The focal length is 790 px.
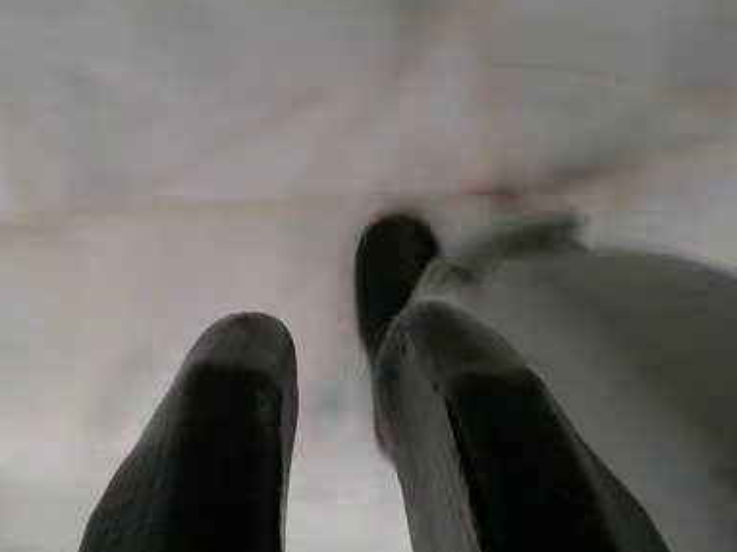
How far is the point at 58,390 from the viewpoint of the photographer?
2.125 ft

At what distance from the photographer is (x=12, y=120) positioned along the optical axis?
25.21 inches

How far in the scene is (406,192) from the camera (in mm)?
626

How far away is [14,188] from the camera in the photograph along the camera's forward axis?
2.087 feet

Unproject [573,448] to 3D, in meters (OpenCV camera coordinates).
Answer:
(0.018, 0.015, 0.070)

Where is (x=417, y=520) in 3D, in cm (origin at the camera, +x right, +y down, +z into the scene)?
(0.5, 2.6, 8.3)

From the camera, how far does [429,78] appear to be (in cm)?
62.5

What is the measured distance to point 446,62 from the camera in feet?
2.05

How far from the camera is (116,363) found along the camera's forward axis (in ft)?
2.09

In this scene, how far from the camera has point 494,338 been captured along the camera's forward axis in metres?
0.09

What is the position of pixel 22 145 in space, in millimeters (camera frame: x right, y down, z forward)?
(-293, -110, 637)

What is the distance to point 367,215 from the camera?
2.058ft
